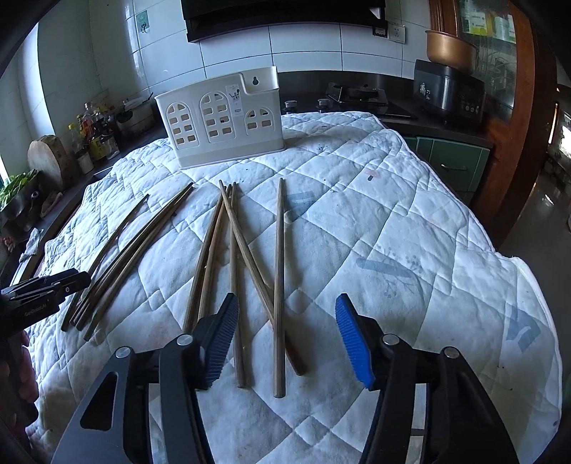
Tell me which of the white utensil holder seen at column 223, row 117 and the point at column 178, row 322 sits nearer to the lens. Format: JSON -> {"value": "point at column 178, row 322"}
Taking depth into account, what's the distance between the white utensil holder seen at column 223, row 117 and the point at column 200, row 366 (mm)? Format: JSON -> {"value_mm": 326}
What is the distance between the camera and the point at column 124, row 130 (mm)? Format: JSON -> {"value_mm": 714}
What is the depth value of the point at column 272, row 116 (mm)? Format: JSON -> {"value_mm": 296}
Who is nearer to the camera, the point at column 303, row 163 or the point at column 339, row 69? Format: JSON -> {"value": "point at column 303, row 163"}
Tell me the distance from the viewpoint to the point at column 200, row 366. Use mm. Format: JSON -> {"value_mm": 65}
